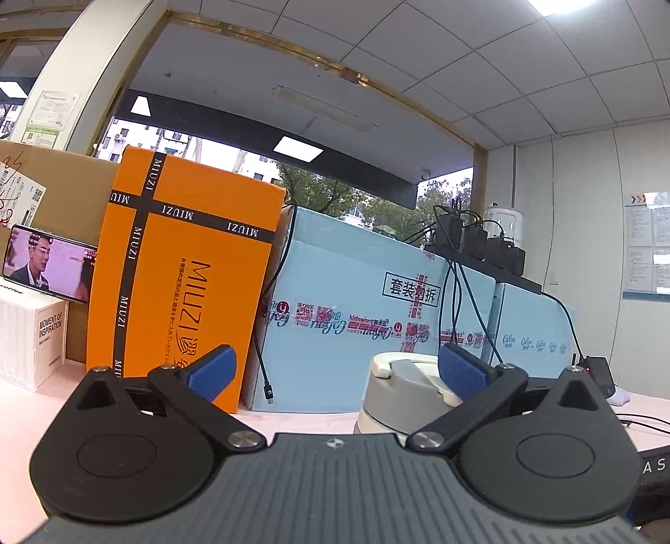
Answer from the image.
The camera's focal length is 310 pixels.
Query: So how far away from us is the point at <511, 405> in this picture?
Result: approximately 7.9 cm
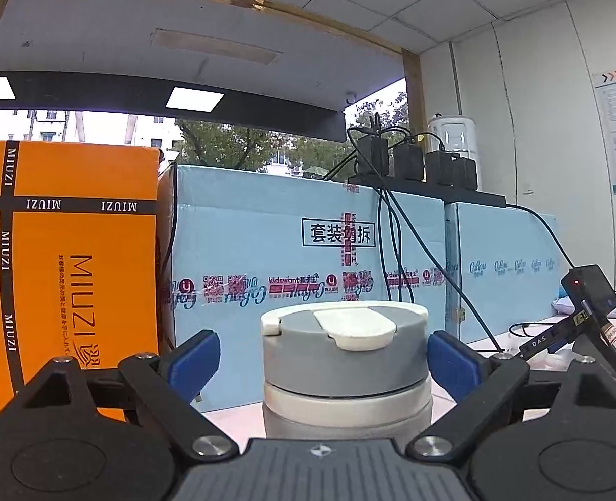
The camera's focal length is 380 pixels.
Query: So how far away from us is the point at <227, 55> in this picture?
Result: approximately 308.6 cm
